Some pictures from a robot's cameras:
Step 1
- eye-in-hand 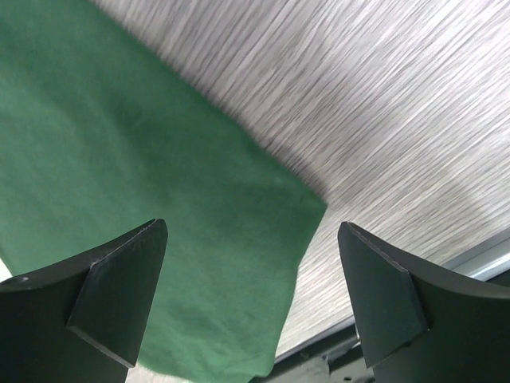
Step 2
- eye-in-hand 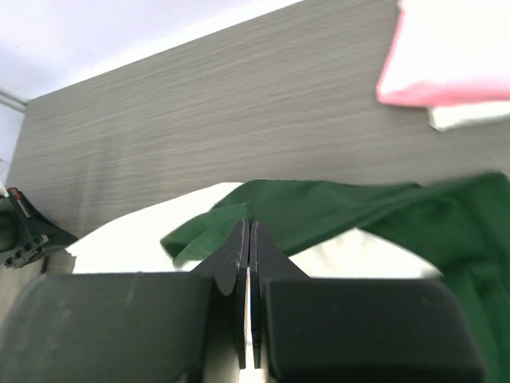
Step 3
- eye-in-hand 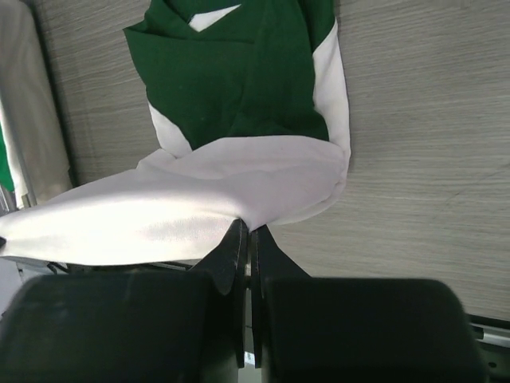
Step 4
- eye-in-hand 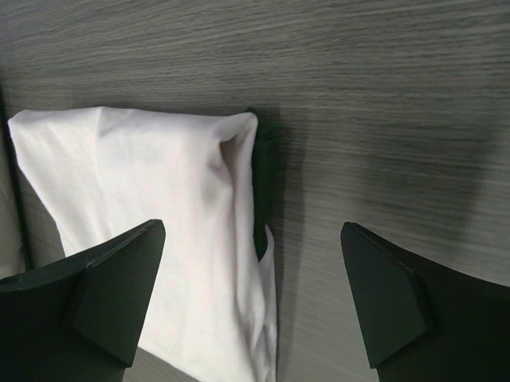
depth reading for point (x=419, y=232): 153mm
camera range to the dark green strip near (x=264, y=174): 182mm
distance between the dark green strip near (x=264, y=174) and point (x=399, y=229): 78mm
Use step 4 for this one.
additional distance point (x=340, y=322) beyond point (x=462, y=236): 48mm
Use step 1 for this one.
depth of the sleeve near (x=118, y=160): 159mm
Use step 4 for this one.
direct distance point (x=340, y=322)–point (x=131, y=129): 181mm
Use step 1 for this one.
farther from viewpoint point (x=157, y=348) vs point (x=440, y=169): point (x=157, y=348)
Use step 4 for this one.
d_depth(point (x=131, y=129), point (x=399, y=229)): 47mm
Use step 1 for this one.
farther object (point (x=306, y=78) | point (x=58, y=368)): point (x=306, y=78)
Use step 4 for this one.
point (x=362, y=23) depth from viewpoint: 147mm
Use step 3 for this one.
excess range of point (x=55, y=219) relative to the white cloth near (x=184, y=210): 47mm
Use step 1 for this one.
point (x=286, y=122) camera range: 140mm
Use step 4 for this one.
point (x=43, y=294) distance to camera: 66mm
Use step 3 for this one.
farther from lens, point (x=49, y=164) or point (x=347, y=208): point (x=49, y=164)
